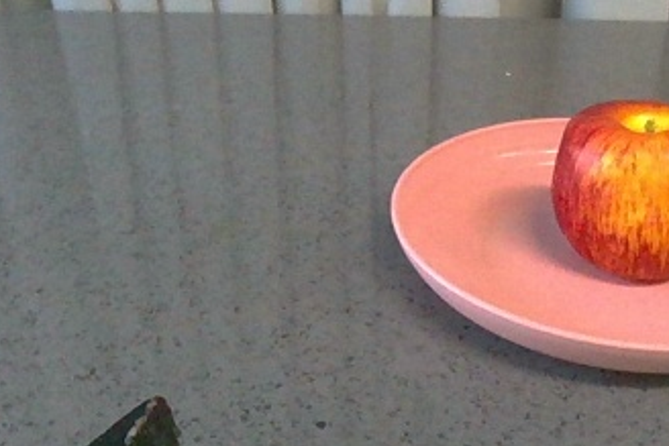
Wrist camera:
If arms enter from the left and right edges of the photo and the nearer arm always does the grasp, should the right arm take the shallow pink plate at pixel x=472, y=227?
Yes

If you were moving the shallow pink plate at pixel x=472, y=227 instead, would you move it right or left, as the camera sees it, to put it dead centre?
Left

